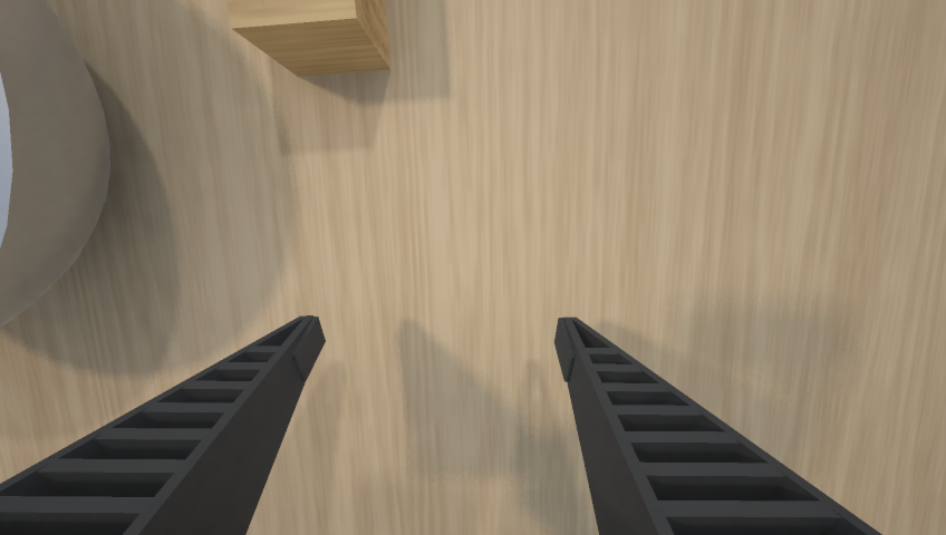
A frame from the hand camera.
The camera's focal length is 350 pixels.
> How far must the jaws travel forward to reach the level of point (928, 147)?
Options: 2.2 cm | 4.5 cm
4.5 cm
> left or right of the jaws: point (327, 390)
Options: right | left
left
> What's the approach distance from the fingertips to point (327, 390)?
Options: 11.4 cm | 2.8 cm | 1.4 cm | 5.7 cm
1.4 cm
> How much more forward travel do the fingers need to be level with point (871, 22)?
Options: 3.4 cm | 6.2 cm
6.2 cm
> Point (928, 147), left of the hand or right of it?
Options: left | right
right
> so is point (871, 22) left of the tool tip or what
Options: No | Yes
No
